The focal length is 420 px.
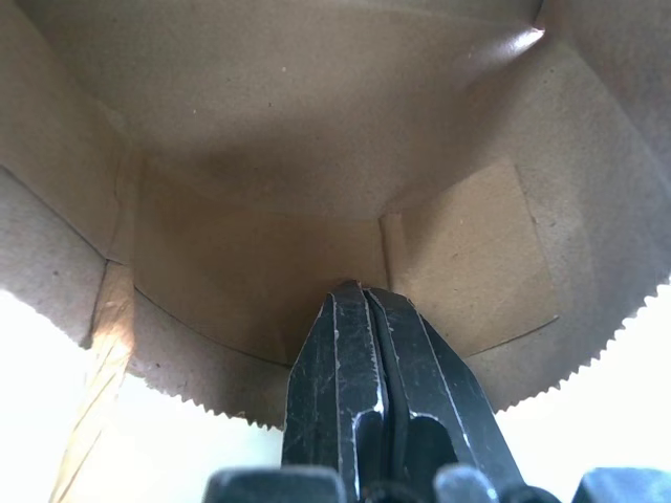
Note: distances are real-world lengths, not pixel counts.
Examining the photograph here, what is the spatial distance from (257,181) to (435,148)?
0.046 m

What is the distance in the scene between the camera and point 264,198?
0.106 metres

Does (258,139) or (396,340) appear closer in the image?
(396,340)

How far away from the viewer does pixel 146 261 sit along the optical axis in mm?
81

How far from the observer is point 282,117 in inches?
3.98

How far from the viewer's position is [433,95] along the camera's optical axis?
10.5cm

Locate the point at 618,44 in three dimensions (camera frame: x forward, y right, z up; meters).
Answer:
(0.079, 0.055, 0.040)

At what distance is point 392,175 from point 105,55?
0.071 metres

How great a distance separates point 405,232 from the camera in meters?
0.107

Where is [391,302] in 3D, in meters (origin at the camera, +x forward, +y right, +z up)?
(0.081, 0.012, -0.010)

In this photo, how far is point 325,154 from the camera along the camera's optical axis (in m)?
0.105

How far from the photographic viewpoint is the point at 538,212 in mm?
92

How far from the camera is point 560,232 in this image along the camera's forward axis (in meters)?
0.087

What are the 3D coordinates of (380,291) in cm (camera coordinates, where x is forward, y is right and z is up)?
(8.6, 1.0, -0.8)

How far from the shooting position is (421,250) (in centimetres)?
10.3

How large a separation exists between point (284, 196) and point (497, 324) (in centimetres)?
5.9

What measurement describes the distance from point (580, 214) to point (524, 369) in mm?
34

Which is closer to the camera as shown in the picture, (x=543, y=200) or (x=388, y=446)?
(x=388, y=446)

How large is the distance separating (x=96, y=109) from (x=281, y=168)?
43mm

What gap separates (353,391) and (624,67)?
7.9 cm
